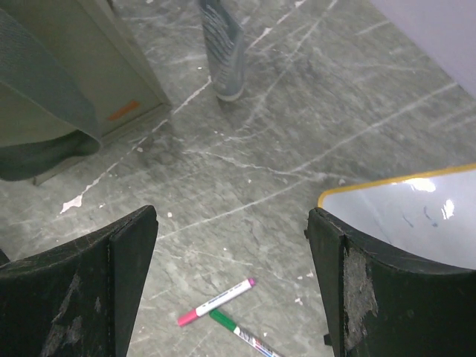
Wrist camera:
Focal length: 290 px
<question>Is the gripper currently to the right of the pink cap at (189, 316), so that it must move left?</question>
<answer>yep</answer>
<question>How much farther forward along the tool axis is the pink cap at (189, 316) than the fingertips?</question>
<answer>Something like 2.7 centimeters.</answer>
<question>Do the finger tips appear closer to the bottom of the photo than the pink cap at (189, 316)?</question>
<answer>Nope.</answer>
